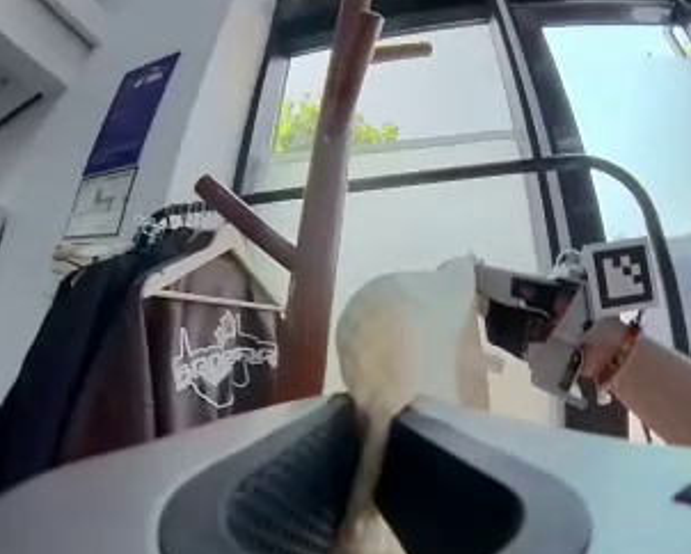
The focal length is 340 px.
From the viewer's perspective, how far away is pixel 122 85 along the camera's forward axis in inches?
41.04

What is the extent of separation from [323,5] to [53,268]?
54.95 inches

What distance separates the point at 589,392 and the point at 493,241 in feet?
1.44

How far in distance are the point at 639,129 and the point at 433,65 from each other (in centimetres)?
73.2

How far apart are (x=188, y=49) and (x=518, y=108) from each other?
1.09m

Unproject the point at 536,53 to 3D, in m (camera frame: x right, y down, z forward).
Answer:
(0.634, -0.722, 0.897)

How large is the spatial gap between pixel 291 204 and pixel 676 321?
1.03 meters

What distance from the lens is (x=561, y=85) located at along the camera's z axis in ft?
2.80

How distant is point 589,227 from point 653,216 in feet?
1.28

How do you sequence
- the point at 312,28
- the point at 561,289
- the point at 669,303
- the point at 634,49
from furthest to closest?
the point at 312,28
the point at 634,49
the point at 669,303
the point at 561,289

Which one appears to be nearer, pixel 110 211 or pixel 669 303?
pixel 669 303

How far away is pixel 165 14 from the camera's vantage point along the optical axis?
1.11 metres

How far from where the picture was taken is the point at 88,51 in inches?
53.01

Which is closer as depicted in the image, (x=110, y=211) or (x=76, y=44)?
(x=110, y=211)

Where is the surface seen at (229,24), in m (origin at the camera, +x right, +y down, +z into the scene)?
(-0.416, -0.866, 0.978)

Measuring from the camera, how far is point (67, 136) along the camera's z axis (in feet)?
3.66

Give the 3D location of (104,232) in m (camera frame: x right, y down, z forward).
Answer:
(-0.672, -0.106, 0.852)

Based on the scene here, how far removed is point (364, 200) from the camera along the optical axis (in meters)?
1.03

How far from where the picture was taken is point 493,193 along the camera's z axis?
0.91 meters

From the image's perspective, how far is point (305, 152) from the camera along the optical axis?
3.786 feet

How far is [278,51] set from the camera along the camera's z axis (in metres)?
1.24

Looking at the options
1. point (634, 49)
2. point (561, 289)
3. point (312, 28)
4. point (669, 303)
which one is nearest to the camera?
point (561, 289)

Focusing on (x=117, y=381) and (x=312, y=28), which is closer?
(x=117, y=381)
